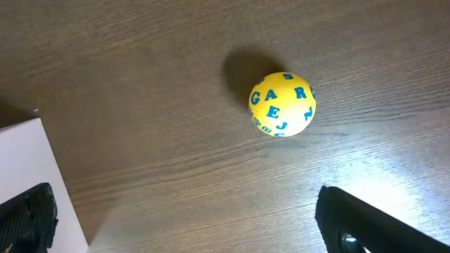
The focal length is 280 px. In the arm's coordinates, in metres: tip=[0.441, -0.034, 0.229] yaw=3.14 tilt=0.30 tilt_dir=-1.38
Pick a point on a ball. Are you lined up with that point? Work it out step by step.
Ball: at (283, 102)
Where the gripper would land: (203, 99)
Gap right in the image ≈ 0.076 m
Gap up in the image ≈ 0.007 m
Image right, in the arm's axes = (cos(yaw), sin(yaw)) = (cos(3.14), sin(3.14)) = (-1.000, 0.002)
Image up, in the arm's axes = (-sin(yaw), cos(yaw)) = (-0.002, -1.000)
Move = gap right × image right + gap up × image up = 0.076 × (-1.000, 0.002) + 0.007 × (-0.002, -1.000) = (-0.076, -0.007) m
Goal = tip + move = (0.441, -0.034) + (-0.076, -0.007) = (0.365, -0.041) m
Distance to move = √((-0.076)² + (-0.007)²) = 0.076 m
Lined up (within 0.02 m)? 0.076 ≥ 0.02, so no
